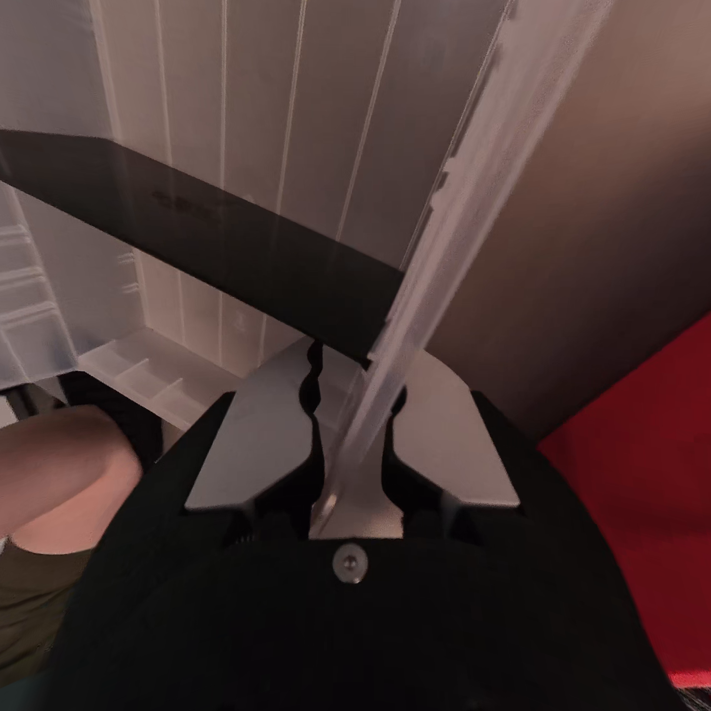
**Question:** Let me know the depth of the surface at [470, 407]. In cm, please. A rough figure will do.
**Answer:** 9

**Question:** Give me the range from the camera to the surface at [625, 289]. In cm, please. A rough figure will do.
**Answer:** 11

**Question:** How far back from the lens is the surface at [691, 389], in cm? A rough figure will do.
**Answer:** 9

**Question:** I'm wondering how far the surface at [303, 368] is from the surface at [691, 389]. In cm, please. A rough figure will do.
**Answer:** 12

